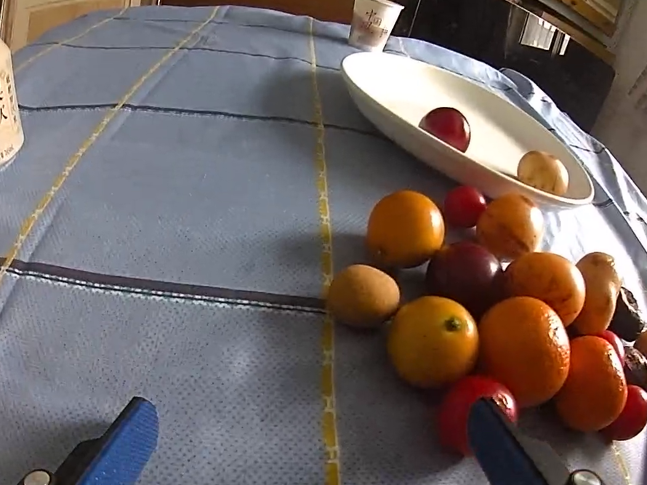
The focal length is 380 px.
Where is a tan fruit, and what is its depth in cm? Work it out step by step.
Position in the image: (363, 294)
Edge pixels: (350, 325), (376, 269)
Apparent span = sqrt((376 - 350)**2 + (325 - 269)**2) = 62 px
True span ~ 2.5 cm
Depth = focal length * true span / apparent span = 380 * 2.5 / 62 = 15.3 cm
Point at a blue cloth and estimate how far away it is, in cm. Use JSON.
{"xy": [148, 250], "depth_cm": 16.2}
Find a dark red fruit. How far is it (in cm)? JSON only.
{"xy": [465, 205], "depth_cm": 20.8}
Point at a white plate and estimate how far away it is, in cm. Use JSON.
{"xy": [394, 92], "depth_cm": 33.3}
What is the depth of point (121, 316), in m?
0.14
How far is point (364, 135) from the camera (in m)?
0.27
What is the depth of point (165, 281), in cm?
15.4
